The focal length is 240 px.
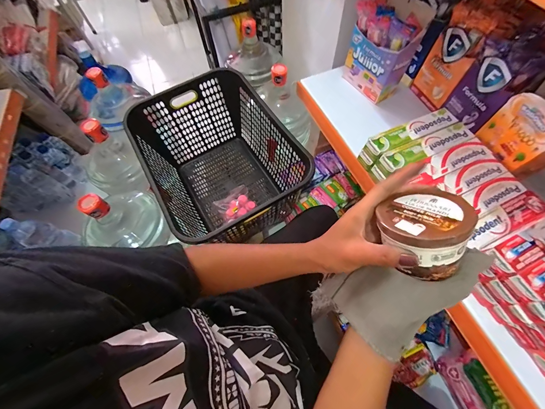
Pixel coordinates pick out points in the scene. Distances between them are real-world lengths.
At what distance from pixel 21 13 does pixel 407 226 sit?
216.7 centimetres

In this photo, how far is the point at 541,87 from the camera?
0.431 m

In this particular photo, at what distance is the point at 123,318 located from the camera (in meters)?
0.190

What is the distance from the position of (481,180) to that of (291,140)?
47.2 cm

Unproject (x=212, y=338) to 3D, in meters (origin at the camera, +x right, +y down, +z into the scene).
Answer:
(-0.063, 0.140, 0.255)

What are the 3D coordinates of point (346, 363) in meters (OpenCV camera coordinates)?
(0.084, 0.179, 0.275)

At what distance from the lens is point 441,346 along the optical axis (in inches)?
30.68

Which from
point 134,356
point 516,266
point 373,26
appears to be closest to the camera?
point 134,356

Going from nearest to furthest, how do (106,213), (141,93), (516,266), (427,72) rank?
(516,266) → (427,72) → (106,213) → (141,93)

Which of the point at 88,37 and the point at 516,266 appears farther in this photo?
the point at 88,37

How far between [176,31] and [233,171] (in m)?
1.729

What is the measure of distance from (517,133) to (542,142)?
1.76 inches

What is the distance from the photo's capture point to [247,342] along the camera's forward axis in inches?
13.63

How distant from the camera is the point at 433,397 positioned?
698 mm

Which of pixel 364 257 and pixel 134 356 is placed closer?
pixel 134 356

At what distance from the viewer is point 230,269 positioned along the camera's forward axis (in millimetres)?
348

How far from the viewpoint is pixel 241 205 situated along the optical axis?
0.827 m

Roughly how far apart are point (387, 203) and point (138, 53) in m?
2.655

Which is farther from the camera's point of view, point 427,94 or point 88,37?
point 88,37

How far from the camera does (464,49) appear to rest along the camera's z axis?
50.4cm

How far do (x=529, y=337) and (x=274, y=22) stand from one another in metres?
1.438

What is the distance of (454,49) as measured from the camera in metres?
0.522

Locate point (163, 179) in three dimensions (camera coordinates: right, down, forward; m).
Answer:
(-0.366, -0.084, 0.816)
